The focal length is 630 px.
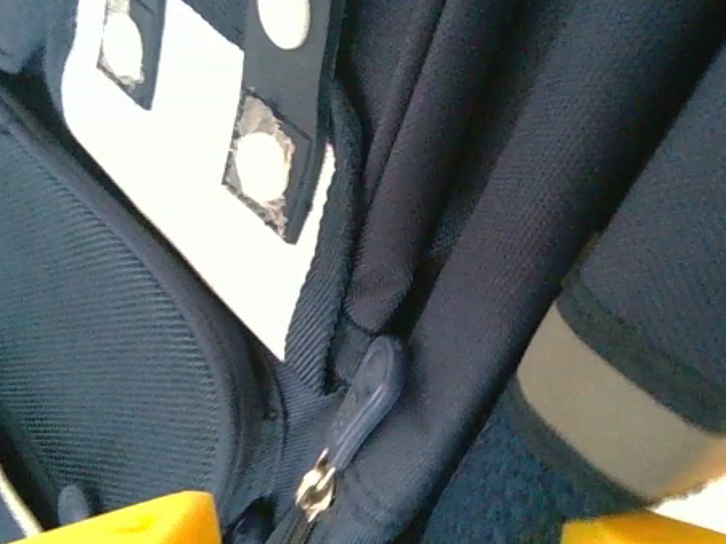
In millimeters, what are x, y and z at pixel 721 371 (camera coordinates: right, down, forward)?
(40, 11, 68)

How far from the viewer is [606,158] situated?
0.268 feet

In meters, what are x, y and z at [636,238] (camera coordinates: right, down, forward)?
(0.032, -0.004, 0.073)

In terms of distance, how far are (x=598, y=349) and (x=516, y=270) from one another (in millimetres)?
19

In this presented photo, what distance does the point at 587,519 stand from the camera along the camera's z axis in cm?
8.2

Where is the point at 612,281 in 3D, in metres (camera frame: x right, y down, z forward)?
(0.030, 0.001, 0.074)

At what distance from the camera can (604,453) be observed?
0.252 feet

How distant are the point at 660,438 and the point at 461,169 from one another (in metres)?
0.056

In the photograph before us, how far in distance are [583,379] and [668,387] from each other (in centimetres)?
1.0

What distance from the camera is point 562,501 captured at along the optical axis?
3.34 inches

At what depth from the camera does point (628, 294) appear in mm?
73

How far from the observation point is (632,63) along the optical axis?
0.253 ft

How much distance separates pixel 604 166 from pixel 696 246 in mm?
18

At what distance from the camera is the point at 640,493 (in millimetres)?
76

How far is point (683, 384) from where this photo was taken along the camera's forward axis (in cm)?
7.0

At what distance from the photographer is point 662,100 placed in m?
0.078
